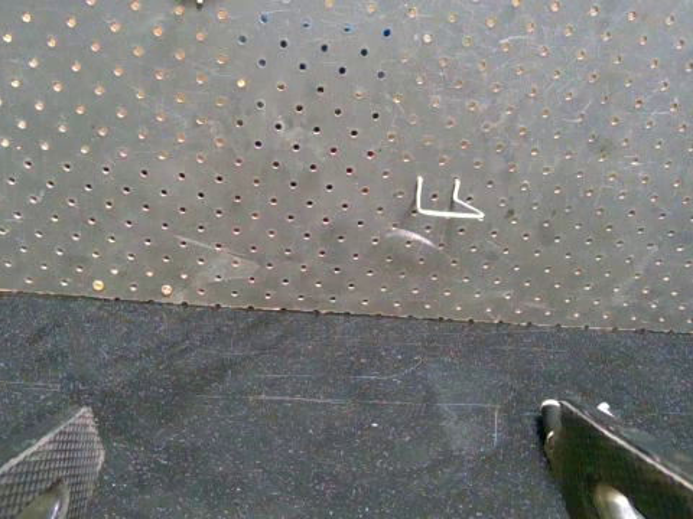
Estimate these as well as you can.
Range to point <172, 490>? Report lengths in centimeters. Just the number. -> 23.3
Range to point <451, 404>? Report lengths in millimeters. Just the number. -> 315
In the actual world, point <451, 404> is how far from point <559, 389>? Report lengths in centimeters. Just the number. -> 8.6
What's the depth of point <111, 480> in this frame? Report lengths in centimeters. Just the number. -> 23.3
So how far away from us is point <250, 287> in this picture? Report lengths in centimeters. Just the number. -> 36.3
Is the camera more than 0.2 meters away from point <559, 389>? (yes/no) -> yes
